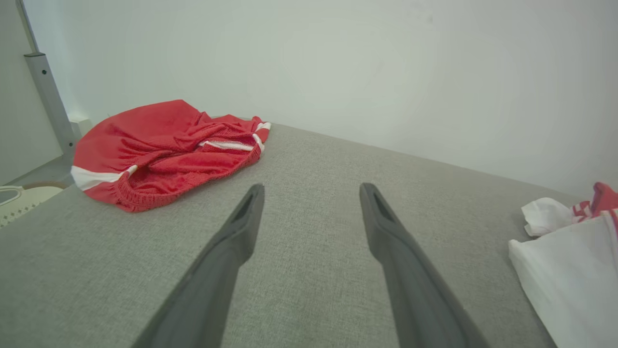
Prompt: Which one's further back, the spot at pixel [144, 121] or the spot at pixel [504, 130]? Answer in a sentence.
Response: Seen from the camera, of the spot at pixel [144, 121] and the spot at pixel [504, 130] the further one is the spot at pixel [504, 130].

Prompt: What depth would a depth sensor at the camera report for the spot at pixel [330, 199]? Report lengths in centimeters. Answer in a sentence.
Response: The z-distance from the camera to the spot at pixel [330, 199] is 28.2 cm.

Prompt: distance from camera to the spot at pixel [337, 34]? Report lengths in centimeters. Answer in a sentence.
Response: The spot at pixel [337, 34] lies at roughly 52.5 cm from the camera.

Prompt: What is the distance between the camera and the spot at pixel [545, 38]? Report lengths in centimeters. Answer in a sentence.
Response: The picture puts the spot at pixel [545, 38] at a depth of 45.7 cm.

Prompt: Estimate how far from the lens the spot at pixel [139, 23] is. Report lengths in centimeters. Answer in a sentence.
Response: The z-distance from the camera to the spot at pixel [139, 23] is 58.5 cm.

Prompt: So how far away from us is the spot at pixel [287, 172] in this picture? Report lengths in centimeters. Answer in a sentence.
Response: The spot at pixel [287, 172] has a depth from the camera of 32.1 cm.

